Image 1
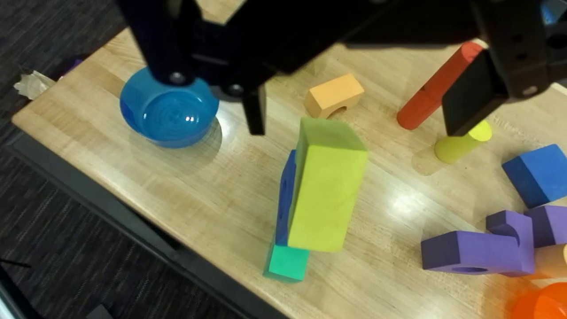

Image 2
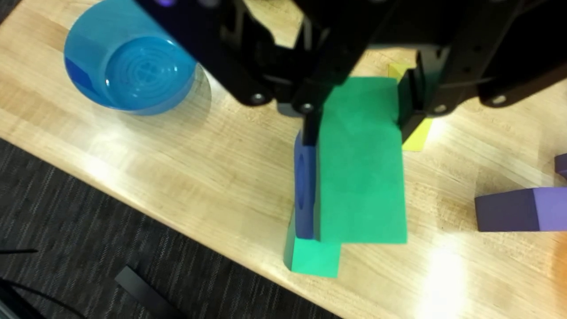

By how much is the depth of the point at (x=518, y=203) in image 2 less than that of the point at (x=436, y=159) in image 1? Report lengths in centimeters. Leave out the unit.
16.2
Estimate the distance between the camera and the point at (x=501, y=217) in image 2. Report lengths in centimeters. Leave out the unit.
30.2
